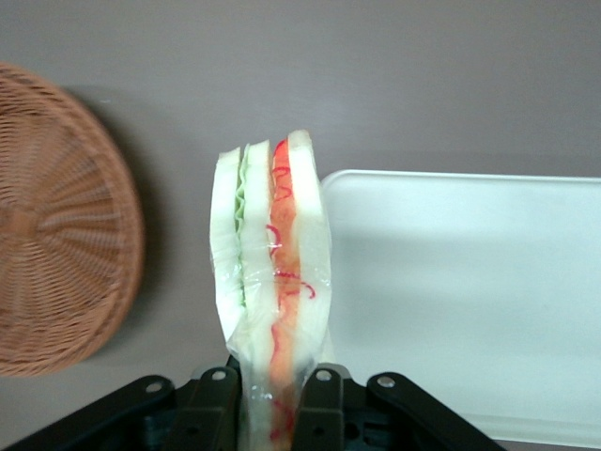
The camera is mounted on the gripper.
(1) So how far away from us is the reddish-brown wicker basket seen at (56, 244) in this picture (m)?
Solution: The camera is 0.369 m from the reddish-brown wicker basket seen at (56, 244).
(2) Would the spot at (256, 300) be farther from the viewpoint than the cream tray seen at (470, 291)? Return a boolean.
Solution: false
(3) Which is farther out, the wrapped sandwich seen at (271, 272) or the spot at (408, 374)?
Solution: The spot at (408, 374) is more distant.
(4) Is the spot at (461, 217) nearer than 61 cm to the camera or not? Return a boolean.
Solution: true
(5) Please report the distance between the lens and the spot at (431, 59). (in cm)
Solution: It's 32.6 cm away.
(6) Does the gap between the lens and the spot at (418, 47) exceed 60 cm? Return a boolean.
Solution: false
